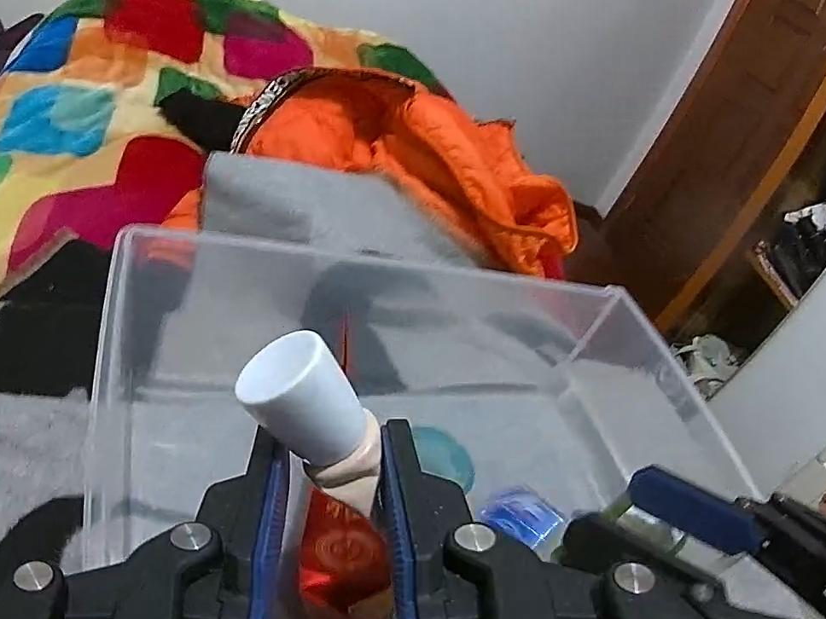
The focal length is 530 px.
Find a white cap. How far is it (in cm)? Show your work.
Location: (293, 387)
Opposite edges: (269, 431), (342, 372)
Size in the image = √((342 − 269)² + (431 − 372)²) = 94 px
Actual size ≈ 1.9 cm
Depth = focal length × actual size ÷ size in the image = 530 × 1.9 ÷ 94 = 10.7 cm
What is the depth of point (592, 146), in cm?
211.0
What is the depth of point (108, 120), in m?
0.522
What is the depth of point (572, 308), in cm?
26.4
